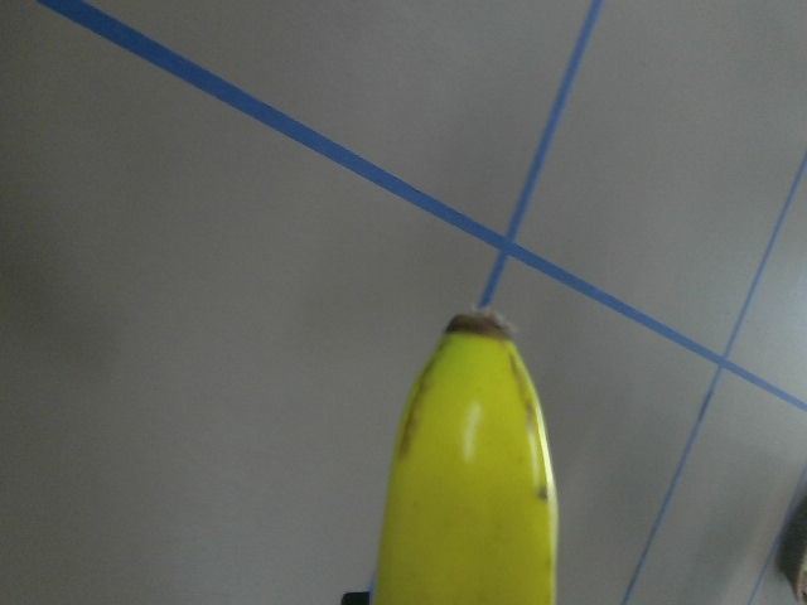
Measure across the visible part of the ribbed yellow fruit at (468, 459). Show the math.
Actual span ~ 3.2 cm
Edge pixels: (394, 459), (549, 459)
Span in pixels = 549 - 394 = 155 px
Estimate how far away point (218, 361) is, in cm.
34.1
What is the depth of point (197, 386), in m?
0.337
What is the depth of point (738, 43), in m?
0.541
